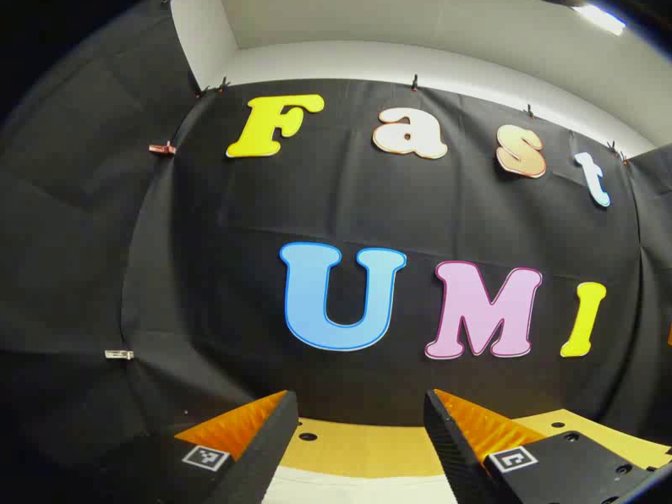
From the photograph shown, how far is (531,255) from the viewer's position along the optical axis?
0.621 metres

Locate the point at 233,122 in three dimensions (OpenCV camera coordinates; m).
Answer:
(-0.356, -0.503, 0.778)

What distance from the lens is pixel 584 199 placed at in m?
0.626

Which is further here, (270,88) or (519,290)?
(270,88)

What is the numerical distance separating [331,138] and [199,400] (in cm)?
99.6

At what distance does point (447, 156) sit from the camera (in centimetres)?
69.5

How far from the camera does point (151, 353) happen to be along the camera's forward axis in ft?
2.066

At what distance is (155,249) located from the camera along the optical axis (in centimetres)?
70.4

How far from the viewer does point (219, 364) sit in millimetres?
703

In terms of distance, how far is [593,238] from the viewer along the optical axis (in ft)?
1.980

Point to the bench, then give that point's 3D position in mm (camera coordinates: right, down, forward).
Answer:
(363, 449), at (60, 607, 548)

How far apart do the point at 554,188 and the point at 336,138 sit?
2.354 feet

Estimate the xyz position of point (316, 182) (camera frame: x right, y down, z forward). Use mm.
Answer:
(-55, -215, 710)

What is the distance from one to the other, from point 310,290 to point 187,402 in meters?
0.588

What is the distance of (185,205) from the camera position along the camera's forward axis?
0.743m

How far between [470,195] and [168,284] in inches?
36.51
